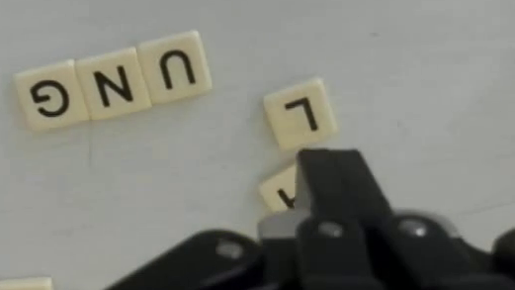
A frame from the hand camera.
The breadth of the lettered tile at (109, 72) is about 18 mm.
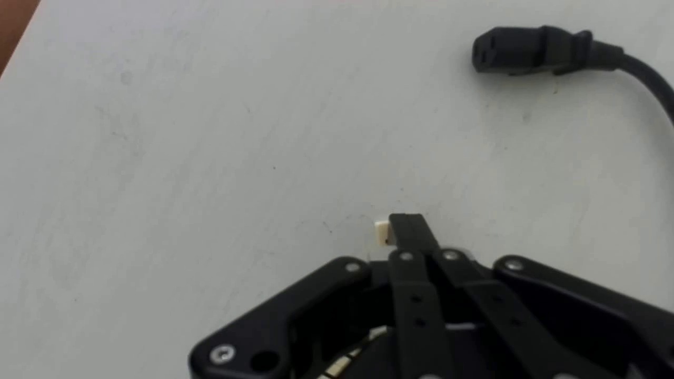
The breadth of the black connector at (513, 50) is about 17 mm.
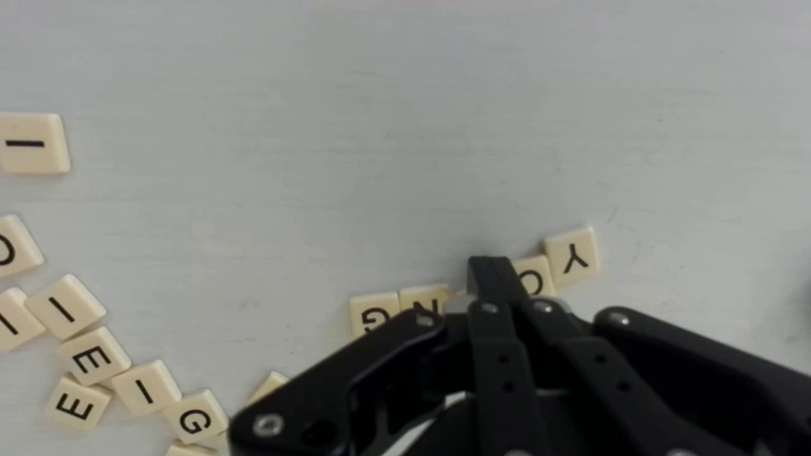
The breadth of the tile at (94, 356) is about 21 mm.
